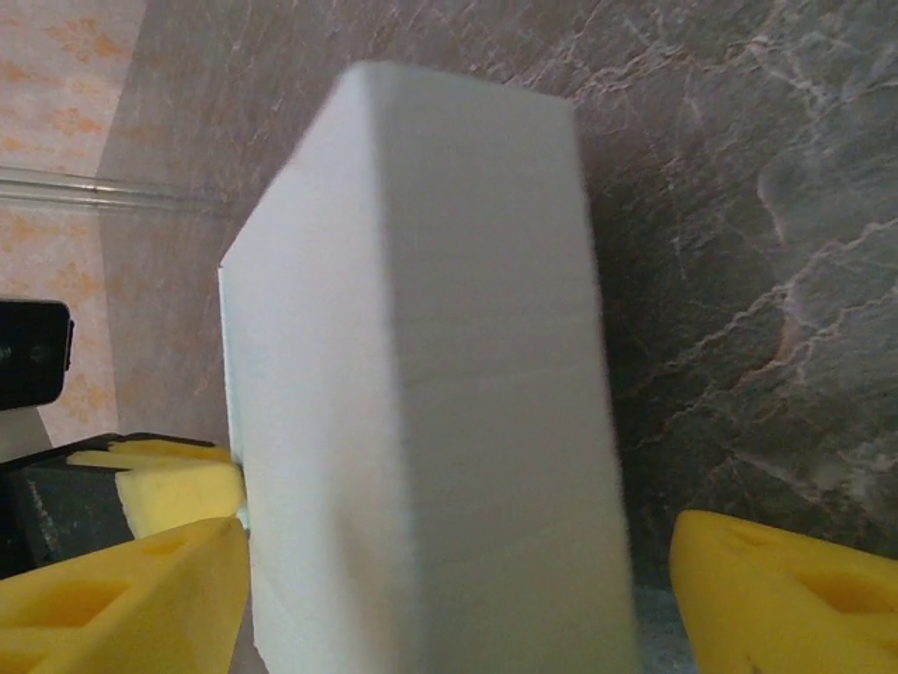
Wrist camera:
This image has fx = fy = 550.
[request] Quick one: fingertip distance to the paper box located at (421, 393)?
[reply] about 0.036m
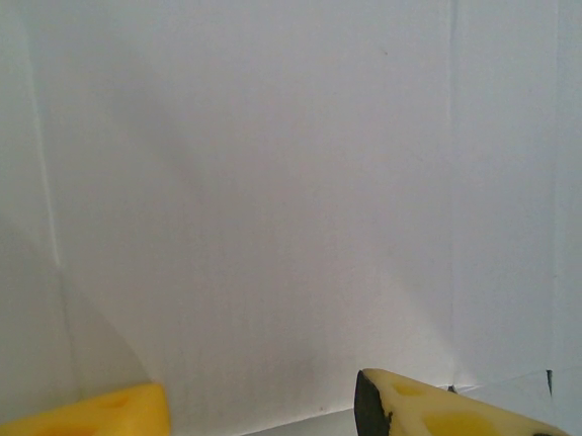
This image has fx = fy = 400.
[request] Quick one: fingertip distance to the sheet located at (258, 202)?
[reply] about 0.045m
